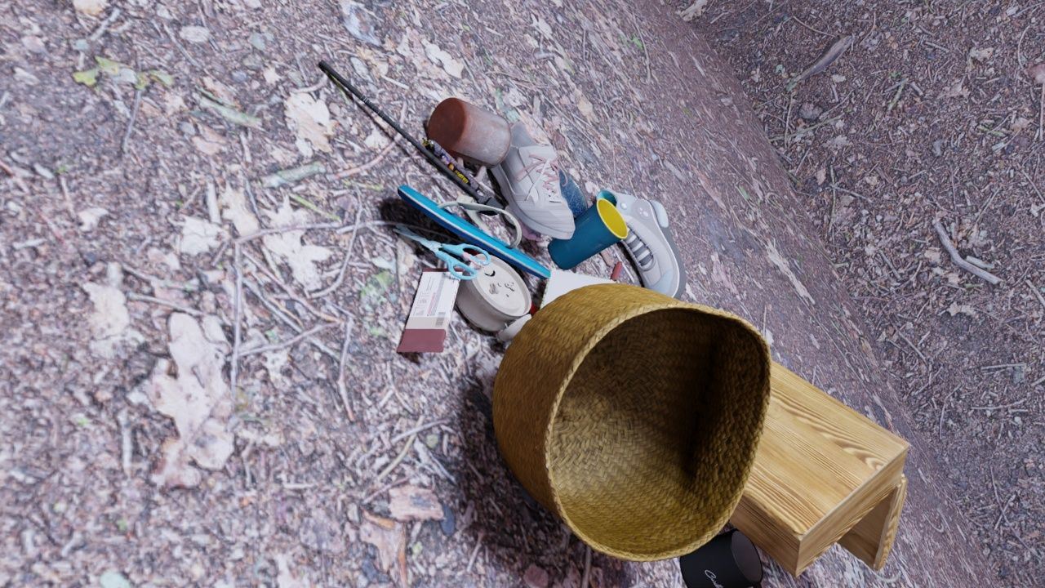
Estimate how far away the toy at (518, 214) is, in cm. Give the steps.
Edges: (503, 192), (540, 240)
Actual size across the view: about 10.0 cm
Size in pixels = sqrt((540 - 503)^2 + (240 - 192)^2) = 61 px
Focal length: about 750 px
Depth = focal length * actual size / size in pixels = 750 * 10.0 / 61 = 123.0 cm
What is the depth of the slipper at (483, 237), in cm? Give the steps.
Edges: (397, 191), (549, 277)
Actual size across the view: about 24.6 cm
Size in pixels = sqrt((549 - 397)^2 + (277 - 191)^2) = 175 px
Depth = focal length * actual size / size in pixels = 750 * 24.6 / 175 = 105.4 cm
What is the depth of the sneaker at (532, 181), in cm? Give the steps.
Edges: (520, 122), (550, 237)
Actual size across the view: about 19.3 cm
Size in pixels = sqrt((550 - 520)^2 + (237 - 122)^2) = 119 px
Depth = focal length * actual size / size in pixels = 750 * 19.3 / 119 = 121.6 cm
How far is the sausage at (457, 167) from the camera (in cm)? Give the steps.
Edges: (426, 138), (487, 199)
Actual size across the view: about 13.2 cm
Size in pixels = sqrt((487 - 426)^2 + (199 - 138)^2) = 86 px
Depth = focal length * actual size / size in pixels = 750 * 13.2 / 86 = 115.1 cm
